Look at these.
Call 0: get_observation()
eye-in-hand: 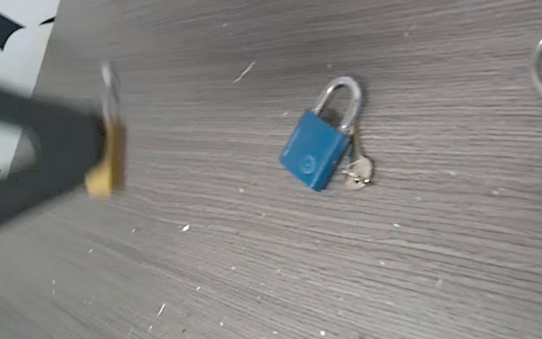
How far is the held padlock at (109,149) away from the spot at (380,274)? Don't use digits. one hundred forty-two millimetres
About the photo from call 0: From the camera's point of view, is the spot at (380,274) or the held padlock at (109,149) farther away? the spot at (380,274)
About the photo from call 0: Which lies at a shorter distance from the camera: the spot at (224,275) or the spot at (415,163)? the spot at (415,163)
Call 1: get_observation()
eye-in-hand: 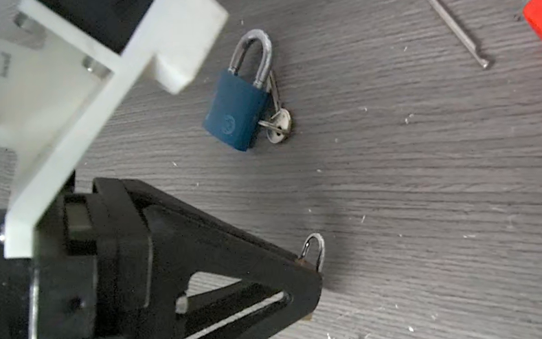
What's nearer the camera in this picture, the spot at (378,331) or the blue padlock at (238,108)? the spot at (378,331)
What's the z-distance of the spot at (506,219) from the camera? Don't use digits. one hundred sixty-two millimetres
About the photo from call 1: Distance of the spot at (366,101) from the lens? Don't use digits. two hundred twenty millimetres
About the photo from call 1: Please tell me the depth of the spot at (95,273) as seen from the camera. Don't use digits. one hundred twenty-seven millimetres
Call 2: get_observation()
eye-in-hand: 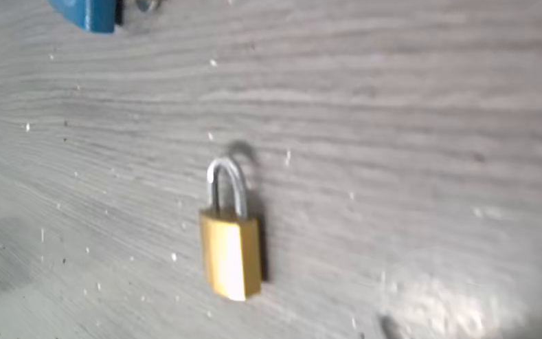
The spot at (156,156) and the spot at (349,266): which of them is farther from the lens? the spot at (156,156)
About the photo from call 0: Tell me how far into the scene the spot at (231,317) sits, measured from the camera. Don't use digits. three hundred one millimetres
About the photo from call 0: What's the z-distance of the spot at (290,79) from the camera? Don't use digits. three hundred nineteen millimetres
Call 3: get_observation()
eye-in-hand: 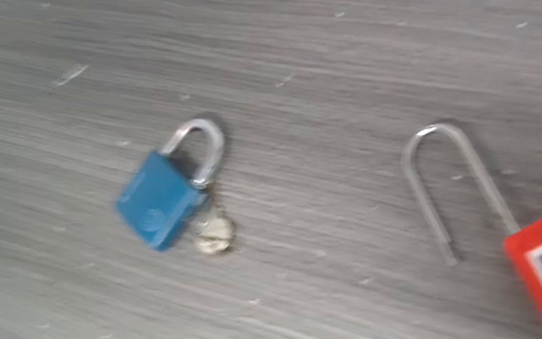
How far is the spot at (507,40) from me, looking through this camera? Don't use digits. one hundred ninety-six millimetres
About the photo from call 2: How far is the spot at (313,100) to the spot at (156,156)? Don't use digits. seventy-nine millimetres
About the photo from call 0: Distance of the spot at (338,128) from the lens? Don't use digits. two hundred seventy-six millimetres
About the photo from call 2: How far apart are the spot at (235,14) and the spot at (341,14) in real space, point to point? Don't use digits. thirty-six millimetres
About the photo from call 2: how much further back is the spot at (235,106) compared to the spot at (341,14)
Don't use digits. thirty-four millimetres
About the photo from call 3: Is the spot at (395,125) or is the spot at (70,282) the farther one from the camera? the spot at (70,282)
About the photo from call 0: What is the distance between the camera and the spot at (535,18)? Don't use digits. two hundred two millimetres
